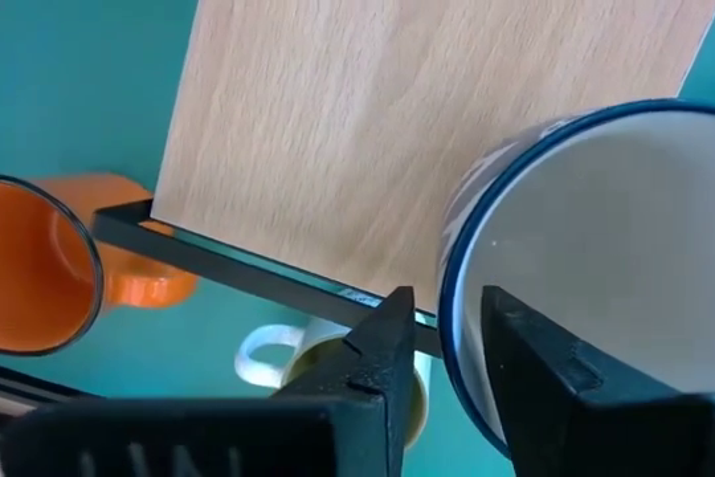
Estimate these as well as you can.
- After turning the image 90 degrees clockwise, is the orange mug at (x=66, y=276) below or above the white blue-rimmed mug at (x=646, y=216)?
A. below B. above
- B. above
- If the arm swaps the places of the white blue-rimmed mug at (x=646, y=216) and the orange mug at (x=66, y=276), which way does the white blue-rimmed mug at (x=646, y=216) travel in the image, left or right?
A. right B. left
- B. left
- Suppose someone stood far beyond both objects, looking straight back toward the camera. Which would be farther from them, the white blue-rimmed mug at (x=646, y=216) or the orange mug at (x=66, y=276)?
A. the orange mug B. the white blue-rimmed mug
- B. the white blue-rimmed mug
